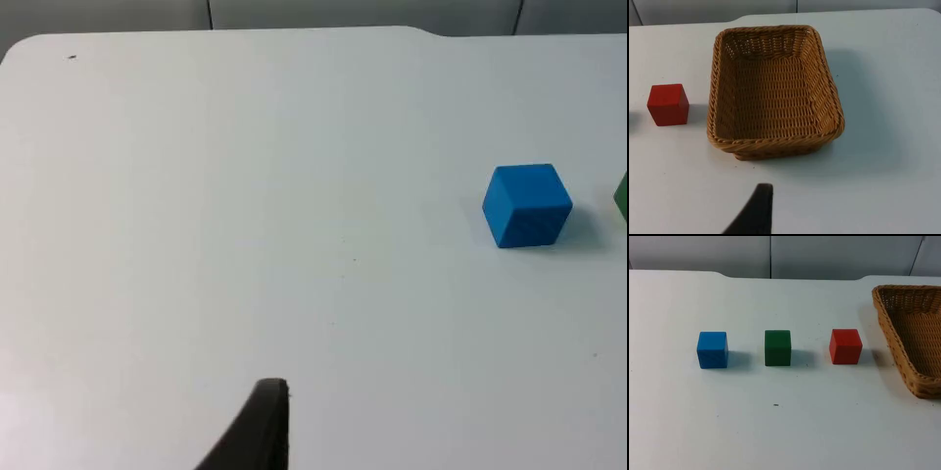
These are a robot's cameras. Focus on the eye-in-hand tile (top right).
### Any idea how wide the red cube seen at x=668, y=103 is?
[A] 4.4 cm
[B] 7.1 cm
[B] 7.1 cm

